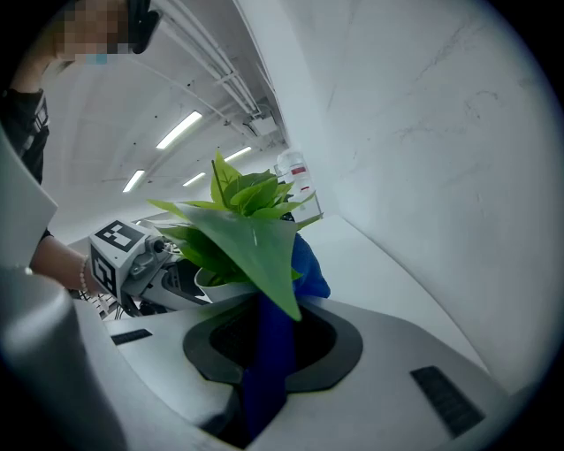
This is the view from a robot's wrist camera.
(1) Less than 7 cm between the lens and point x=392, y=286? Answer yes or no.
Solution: No
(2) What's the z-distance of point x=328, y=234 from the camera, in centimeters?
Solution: Approximately 38 cm
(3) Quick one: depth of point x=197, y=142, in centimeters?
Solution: Approximately 328 cm
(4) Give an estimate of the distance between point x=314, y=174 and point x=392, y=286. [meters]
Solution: Approximately 0.95 m
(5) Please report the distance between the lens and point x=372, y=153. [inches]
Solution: Approximately 7 in
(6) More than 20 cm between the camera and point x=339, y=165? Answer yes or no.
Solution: Yes
